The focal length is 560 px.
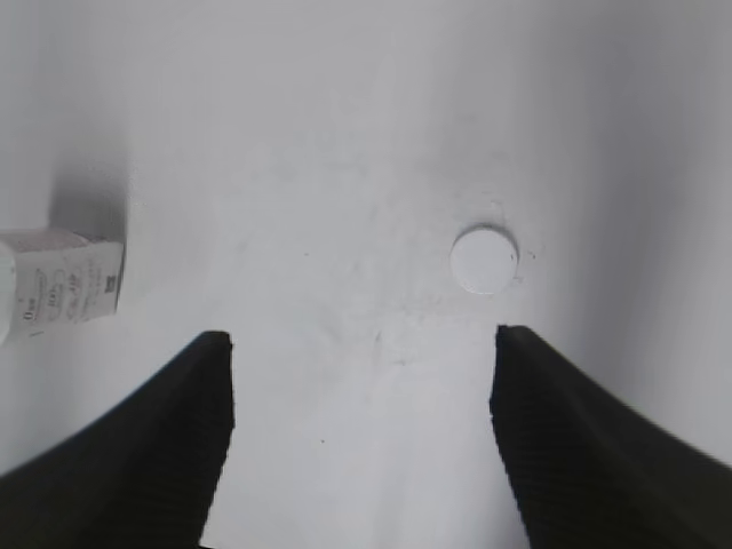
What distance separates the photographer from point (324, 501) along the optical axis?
14.81 inches

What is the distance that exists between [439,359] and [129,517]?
0.29 meters

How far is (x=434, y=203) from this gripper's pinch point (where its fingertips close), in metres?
0.23

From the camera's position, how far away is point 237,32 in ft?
1.15

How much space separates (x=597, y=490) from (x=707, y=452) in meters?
0.30

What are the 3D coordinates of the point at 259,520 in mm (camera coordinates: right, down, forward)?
(-75, 184, 389)

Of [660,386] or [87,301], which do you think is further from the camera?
[87,301]

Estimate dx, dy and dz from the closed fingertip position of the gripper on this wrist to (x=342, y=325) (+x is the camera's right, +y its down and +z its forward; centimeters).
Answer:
(-1.6, 2.1, 23.8)

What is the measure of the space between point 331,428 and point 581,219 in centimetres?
20.4

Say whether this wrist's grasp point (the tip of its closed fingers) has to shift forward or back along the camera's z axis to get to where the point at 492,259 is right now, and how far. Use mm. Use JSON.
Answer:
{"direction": "forward", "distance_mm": 210}

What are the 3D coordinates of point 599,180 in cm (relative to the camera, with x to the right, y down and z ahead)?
(12.8, -4.1, 31.3)

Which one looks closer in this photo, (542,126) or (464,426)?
(542,126)

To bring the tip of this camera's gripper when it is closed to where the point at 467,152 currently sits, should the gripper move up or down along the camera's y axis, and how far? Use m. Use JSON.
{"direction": "up", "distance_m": 0.084}

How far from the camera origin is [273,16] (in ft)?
1.12

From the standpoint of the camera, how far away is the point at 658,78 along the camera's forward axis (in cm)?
29.9

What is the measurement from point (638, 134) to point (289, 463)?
295 mm

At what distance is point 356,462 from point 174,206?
0.680 feet

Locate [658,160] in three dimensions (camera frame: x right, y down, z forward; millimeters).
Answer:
(156, -50, 305)

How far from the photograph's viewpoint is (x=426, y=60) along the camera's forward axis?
1.067ft

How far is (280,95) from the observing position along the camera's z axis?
1.143 feet

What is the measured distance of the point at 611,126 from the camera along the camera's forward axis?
308mm

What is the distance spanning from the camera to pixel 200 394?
3.91 inches

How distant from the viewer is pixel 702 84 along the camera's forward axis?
0.967ft

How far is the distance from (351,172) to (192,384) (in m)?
0.26

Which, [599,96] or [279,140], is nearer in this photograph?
[599,96]
